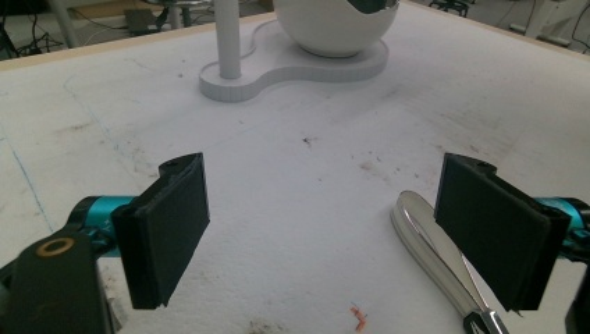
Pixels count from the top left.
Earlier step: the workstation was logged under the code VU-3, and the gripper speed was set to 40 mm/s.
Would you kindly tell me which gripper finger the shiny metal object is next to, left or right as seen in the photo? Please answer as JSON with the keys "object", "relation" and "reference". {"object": "shiny metal object", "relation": "next to", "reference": "right gripper finger"}
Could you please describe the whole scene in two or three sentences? Two black gripper fingers with teal joints reach over a white, smudged tabletop. A shiny metal utensil lies near the right finger, and toward the back a white rounded bowl and a white post stand on a curvy pale base. Cables and furniture legs can be seen beyond the table's edge.
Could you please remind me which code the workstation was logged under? The workstation was logged under the code VU-3.
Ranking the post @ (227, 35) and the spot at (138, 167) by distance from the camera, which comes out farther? post @ (227, 35)
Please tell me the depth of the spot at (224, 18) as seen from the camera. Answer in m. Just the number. 0.251
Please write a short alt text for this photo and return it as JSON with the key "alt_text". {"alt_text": "Robot gripper over a marked white table with a metal utensil and a white bowl on a stand"}
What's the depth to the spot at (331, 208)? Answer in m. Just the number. 0.197
